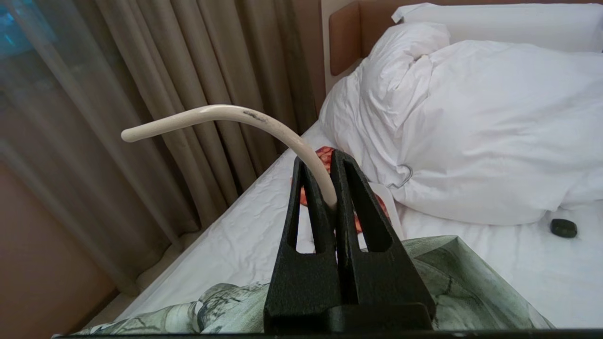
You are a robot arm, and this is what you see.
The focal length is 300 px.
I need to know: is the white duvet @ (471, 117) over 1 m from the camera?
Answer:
No.
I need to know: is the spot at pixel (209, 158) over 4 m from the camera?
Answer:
No.
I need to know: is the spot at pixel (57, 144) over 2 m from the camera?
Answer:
No.
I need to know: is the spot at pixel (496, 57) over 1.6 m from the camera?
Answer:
No.
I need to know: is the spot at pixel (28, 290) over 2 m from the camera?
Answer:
No.
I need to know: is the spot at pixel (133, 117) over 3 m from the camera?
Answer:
No.
